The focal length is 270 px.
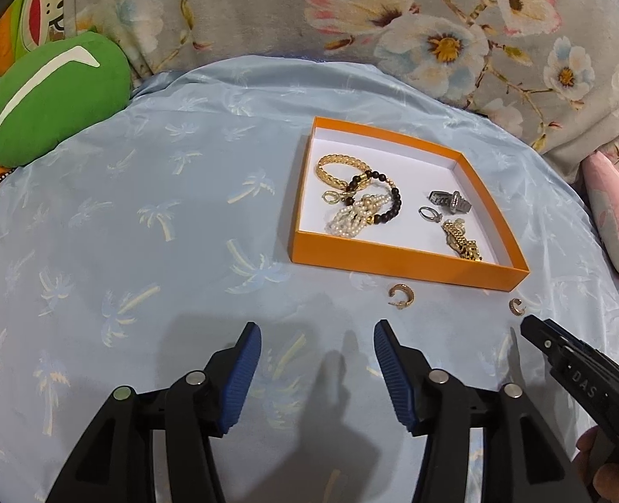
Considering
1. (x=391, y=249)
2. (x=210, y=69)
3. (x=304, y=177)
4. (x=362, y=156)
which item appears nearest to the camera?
(x=391, y=249)

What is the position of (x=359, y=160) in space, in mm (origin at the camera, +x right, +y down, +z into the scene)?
(55, -100, 277)

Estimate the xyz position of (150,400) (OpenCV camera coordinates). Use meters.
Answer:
(-0.054, 0.050, 0.067)

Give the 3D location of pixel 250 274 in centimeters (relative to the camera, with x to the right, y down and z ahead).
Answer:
(-3.9, 1.5, 17.3)

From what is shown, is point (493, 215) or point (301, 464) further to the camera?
point (493, 215)

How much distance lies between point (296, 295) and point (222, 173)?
15.3 cm

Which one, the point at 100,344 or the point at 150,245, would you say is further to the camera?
the point at 150,245

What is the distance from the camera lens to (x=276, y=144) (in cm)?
29.7

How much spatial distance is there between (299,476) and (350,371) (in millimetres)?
66

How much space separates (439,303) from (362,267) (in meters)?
0.07

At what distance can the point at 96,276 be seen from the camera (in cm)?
14.8

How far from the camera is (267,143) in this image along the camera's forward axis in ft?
0.97

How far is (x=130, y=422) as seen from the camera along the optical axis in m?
0.05

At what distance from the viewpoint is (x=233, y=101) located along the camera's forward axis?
1.164ft

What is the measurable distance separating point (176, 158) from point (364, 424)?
299mm

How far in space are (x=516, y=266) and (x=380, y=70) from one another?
1.317 ft

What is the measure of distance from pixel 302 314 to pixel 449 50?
0.51m

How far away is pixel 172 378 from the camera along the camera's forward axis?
11.9cm

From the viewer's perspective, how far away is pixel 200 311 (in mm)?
149

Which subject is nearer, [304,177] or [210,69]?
[304,177]

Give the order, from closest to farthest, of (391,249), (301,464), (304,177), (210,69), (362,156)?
(301,464), (391,249), (304,177), (362,156), (210,69)

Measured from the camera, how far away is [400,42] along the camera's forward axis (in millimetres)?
346

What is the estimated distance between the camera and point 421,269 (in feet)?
0.59
